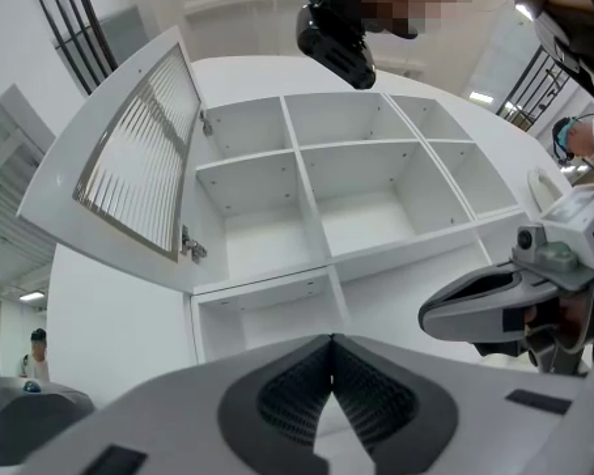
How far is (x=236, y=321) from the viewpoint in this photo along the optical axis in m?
0.504

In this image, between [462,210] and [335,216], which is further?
[335,216]

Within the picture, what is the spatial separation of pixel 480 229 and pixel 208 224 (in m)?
0.796

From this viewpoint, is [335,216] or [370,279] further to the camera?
[335,216]

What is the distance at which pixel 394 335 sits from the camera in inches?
20.05

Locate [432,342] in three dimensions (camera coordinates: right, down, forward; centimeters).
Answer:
(41.4, 33.5, 48.2)

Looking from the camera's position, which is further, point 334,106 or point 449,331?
point 334,106

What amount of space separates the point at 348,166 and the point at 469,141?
0.489m

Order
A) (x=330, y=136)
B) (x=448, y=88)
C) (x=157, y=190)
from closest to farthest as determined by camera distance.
(x=157, y=190) < (x=330, y=136) < (x=448, y=88)

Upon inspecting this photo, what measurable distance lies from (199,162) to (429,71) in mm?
5872

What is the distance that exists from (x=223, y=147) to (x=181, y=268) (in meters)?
0.622

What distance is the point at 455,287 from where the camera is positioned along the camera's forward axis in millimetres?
135

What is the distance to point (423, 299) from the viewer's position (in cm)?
54.6

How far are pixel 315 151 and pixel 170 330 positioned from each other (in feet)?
2.266

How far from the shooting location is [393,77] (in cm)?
123.7

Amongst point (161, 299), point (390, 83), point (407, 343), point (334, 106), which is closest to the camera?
point (407, 343)

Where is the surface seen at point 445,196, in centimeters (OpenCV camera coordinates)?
(42.5, -12.1, 46.5)

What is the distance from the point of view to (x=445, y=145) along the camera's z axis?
1.749 ft

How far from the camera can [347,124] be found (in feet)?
2.556

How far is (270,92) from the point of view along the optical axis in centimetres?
108.2

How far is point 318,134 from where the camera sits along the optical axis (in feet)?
2.647

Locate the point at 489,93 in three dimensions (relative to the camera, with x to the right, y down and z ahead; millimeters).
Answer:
(4737, -3811, 2869)

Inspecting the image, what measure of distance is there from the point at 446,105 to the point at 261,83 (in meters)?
1.374
